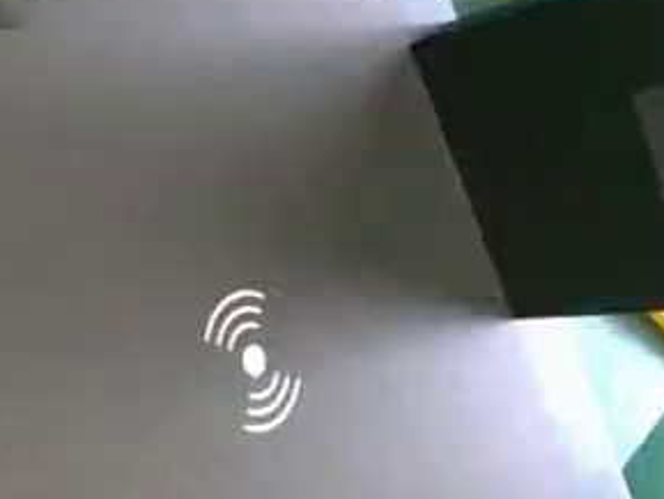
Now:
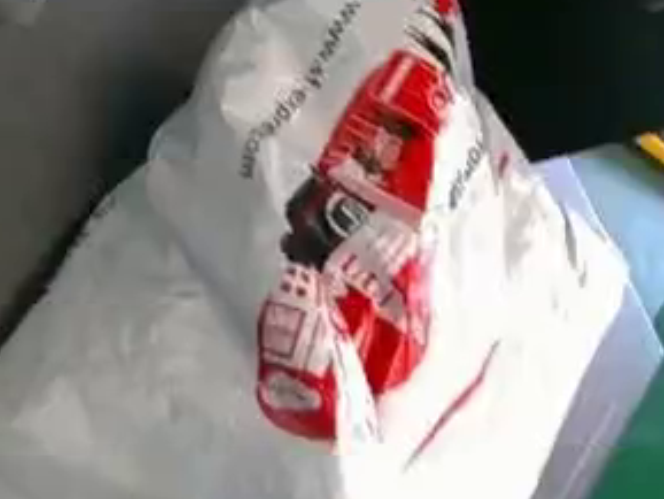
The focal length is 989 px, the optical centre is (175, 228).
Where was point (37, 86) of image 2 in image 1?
[82, 215]
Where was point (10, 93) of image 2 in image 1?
[56, 221]
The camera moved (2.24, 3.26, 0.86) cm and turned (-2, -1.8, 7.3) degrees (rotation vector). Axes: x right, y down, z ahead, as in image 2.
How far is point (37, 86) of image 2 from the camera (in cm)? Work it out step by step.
Match in image 1: (82, 215)
Lens distortion: small
With the camera's turn undone = (82, 215) rotated by (2, 1.8, -7.3) degrees = (110, 191)
Disparity in y = 191 - 86 = 105 px
Pixels from centre = 191 - 228 = -37 px
Depth = (focal length · move down - pixels from centre · move ahead) / disparity = (989 · 3.26 - (-37) · 0.86) / 105 = (3224.14 - (-31.82)) / 105 = 3255.96 / 105 = 31.0 cm
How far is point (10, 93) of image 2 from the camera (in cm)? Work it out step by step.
Match in image 1: (56, 221)
Lens distortion: small
With the camera's turn undone = (56, 221) rotated by (2, 1.8, -7.3) degrees = (85, 200)
Disparity in y = 200 - 93 = 107 px
Pixels from centre = 200 - 228 = -28 px
Depth = (focal length · move down - pixels from centre · move ahead) / disparity = (989 · 3.26 - (-28) · 0.86) / 107 = (3224.14 - (-24.08)) / 107 = 3248.22 / 107 = 30.4 cm
